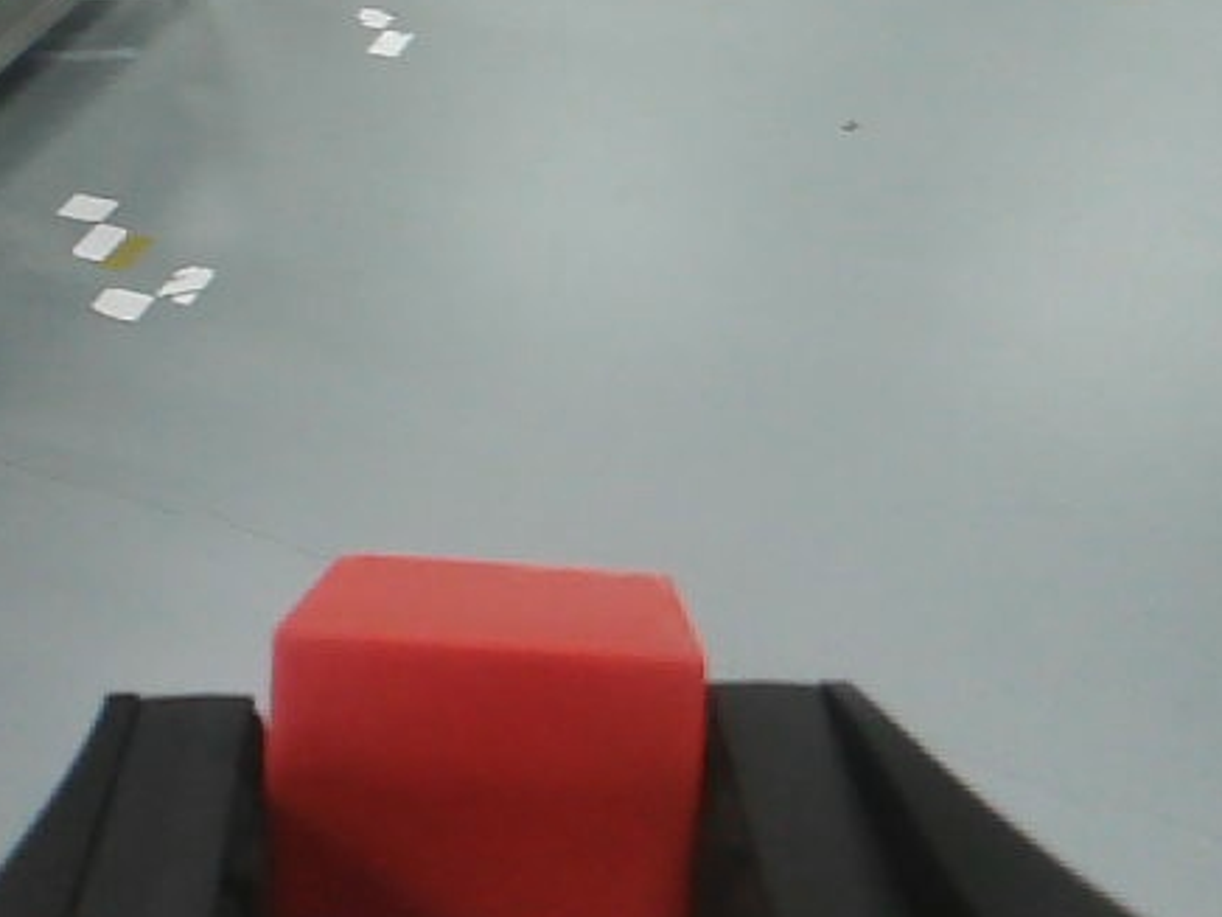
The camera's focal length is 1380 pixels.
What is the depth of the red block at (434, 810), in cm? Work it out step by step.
True size ≈ 4.1 cm
Edges: (268, 799), (693, 829)
Size in pixels = √((693 - 268)² + (829 - 799)²) = 426 px
Distance = focal length × true size / size in pixels = 1380 × 4.1 / 426 = 13.3 cm
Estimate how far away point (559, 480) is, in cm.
137.1
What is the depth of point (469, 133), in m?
1.812
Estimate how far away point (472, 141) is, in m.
1.796
